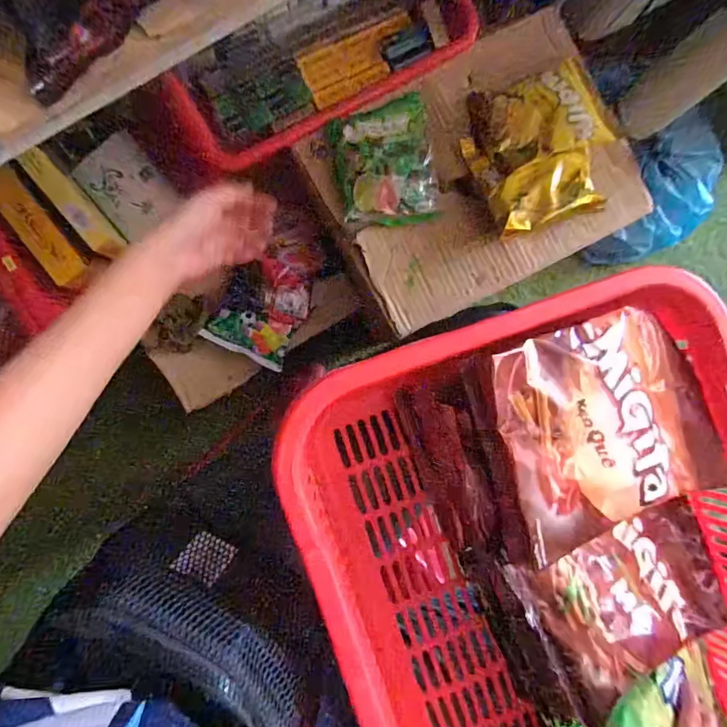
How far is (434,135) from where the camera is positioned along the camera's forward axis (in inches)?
23.37

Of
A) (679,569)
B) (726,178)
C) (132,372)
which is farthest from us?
(726,178)

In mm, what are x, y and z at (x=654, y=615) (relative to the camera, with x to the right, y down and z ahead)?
(202, 175, 312)

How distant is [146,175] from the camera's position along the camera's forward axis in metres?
0.643

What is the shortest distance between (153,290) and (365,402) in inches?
7.32

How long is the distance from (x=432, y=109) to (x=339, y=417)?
0.463 m

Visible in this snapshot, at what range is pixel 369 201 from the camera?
567mm

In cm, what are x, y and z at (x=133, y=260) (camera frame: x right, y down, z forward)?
(-16.9, -7.5, 33.0)

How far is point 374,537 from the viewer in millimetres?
351

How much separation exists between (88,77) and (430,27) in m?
0.459

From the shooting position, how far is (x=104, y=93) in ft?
1.062

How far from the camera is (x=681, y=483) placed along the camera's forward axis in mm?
303

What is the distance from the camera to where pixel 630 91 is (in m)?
0.693

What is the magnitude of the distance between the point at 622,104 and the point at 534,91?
0.865ft

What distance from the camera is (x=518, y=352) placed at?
266mm

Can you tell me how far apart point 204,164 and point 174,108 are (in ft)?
0.268

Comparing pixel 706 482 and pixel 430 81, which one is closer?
pixel 706 482

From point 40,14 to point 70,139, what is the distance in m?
0.420

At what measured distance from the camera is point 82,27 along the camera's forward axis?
28.8cm

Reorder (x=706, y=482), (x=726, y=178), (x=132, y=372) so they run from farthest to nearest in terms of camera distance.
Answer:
(x=726, y=178) → (x=132, y=372) → (x=706, y=482)

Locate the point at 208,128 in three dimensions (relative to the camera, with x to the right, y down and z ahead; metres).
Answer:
(-0.206, -0.312, 0.597)

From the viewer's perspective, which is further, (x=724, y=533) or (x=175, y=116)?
(x=175, y=116)

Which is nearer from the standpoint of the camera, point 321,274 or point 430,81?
point 430,81
